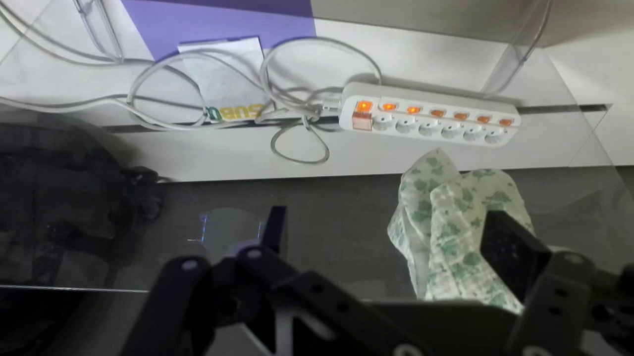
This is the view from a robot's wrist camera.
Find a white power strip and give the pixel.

(430,114)

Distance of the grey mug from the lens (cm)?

I can't answer that: there isn't a grey mug in the photo.

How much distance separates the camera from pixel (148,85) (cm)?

Pixel (148,85) lies at roughly 60.9 centimeters from the camera.

